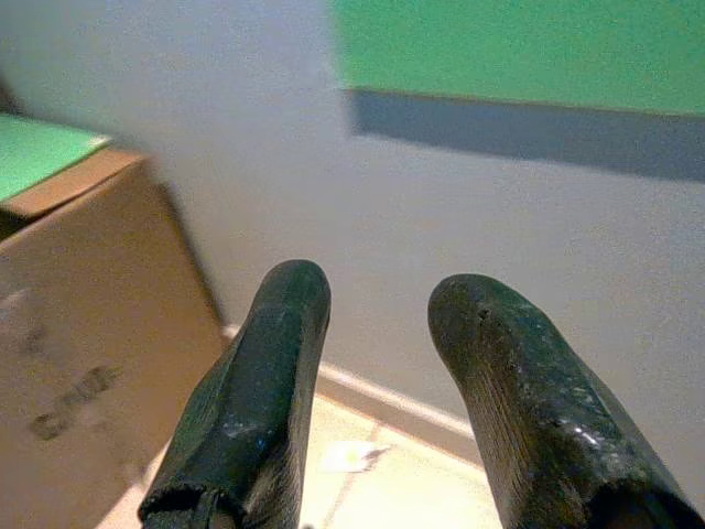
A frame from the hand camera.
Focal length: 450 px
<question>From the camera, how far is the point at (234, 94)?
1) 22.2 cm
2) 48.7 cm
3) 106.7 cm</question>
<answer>2)</answer>
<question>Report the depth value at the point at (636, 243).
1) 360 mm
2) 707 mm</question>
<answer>1)</answer>
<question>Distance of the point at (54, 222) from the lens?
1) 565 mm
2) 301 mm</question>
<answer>1)</answer>
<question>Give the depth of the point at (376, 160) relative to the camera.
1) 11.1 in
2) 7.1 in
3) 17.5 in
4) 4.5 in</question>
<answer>3)</answer>
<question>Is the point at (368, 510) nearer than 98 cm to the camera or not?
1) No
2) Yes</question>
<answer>2)</answer>
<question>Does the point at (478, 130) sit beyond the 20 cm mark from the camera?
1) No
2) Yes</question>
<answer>2)</answer>
